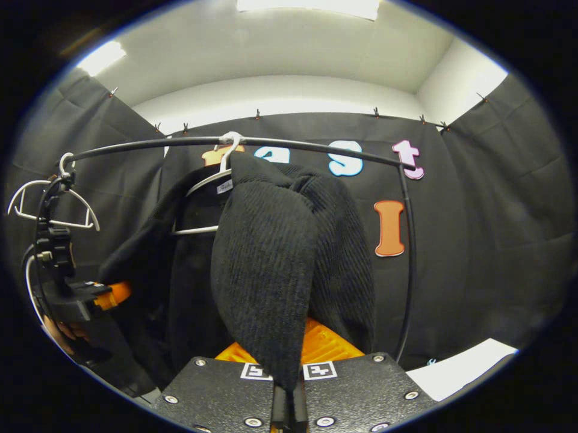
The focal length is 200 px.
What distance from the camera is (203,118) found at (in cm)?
132.9

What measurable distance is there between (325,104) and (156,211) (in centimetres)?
150.4

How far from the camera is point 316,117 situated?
1.184 metres

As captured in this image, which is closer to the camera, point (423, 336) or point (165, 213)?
point (165, 213)

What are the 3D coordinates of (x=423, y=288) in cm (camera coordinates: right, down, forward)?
(77.1, 45.6, 82.1)

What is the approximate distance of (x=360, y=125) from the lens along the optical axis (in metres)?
1.110

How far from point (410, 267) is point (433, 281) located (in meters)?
0.796

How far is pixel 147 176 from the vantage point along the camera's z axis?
0.993m

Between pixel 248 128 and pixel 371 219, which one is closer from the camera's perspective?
pixel 371 219

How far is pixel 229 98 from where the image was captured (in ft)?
4.611

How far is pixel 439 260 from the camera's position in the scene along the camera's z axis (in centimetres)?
82.9

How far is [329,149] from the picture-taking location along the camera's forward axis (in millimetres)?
384

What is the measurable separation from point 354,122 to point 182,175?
4.110ft

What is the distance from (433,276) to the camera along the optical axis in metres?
0.820

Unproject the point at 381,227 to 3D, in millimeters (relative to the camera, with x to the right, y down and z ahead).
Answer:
(479, 60, 914)

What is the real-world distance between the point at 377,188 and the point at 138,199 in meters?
1.401

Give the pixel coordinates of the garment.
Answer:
(270,252)

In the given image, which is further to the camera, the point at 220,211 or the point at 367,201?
the point at 367,201
